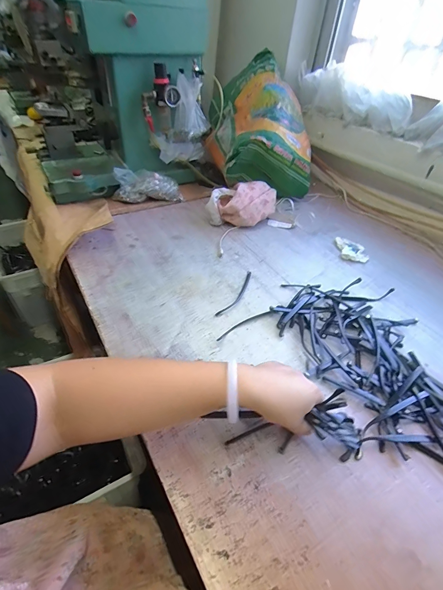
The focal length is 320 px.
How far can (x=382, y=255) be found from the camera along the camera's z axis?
721 mm

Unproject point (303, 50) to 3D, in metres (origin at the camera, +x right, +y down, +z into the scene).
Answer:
(0.254, -0.759, 0.978)

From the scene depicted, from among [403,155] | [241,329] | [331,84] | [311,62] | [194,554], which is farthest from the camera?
[311,62]

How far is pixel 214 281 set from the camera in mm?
618

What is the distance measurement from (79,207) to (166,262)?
33.9 cm

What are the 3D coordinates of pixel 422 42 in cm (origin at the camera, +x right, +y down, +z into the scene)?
(56.2, -70.6, 88.2)

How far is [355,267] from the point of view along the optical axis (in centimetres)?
68.1

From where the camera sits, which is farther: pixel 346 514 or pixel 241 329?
pixel 241 329

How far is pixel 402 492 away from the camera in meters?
0.36

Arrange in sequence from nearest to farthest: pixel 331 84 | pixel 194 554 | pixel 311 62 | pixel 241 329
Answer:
pixel 194 554 → pixel 241 329 → pixel 331 84 → pixel 311 62

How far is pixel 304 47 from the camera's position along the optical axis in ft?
3.19

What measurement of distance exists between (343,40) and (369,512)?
51.21 inches

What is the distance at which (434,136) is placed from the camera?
0.78 metres

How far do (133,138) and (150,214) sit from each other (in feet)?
0.77

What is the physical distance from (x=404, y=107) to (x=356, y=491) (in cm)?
89.5

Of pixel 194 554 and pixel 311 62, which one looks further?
pixel 311 62

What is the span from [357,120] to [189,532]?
1013 mm

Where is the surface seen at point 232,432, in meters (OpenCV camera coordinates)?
(0.014, 0.172, 0.393)

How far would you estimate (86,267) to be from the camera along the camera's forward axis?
62.7 cm

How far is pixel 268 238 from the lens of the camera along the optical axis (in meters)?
0.76

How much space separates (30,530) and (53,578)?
13.5 centimetres

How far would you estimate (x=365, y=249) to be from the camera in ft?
2.38
